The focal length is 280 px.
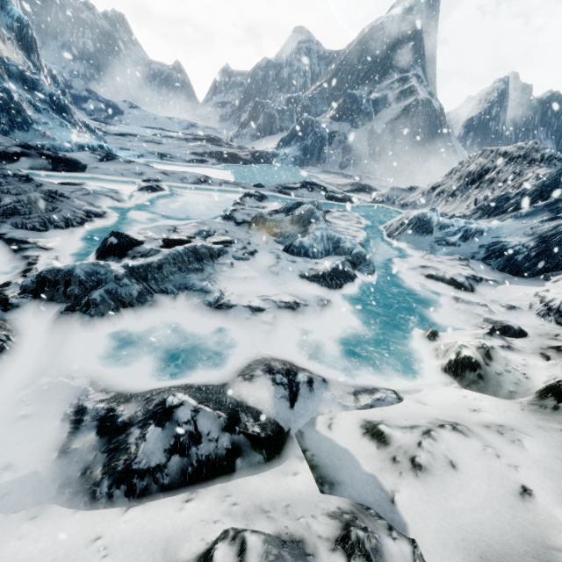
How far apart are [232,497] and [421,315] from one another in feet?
20.2

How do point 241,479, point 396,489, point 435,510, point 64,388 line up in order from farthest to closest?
point 64,388, point 241,479, point 396,489, point 435,510

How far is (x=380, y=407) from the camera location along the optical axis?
401 cm

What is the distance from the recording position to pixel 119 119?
57562 mm

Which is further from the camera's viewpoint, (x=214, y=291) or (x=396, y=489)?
(x=214, y=291)

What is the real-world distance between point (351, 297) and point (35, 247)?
7593 mm

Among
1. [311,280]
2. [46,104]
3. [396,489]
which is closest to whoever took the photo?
[396,489]

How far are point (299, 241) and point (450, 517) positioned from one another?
715 centimetres

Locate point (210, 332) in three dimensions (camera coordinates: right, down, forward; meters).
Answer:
(-1.32, 0.96, 5.25)

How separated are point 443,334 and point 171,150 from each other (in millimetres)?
27854

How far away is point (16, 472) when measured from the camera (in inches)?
109

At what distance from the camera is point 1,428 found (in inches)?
125

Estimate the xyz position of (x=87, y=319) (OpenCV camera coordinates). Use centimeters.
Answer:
(-324, 64, 470)

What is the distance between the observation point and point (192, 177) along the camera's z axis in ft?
52.6

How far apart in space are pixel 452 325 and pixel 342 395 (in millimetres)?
4326

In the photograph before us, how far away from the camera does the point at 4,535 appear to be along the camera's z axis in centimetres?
233

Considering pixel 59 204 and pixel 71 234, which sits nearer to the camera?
pixel 71 234

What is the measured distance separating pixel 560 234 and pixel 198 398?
13.1 metres

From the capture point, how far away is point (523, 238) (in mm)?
10797

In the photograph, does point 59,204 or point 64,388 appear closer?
point 64,388

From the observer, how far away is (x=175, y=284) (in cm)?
598

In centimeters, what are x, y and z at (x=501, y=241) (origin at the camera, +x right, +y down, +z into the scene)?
(849, -154, 1080)

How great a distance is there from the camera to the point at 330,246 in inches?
355
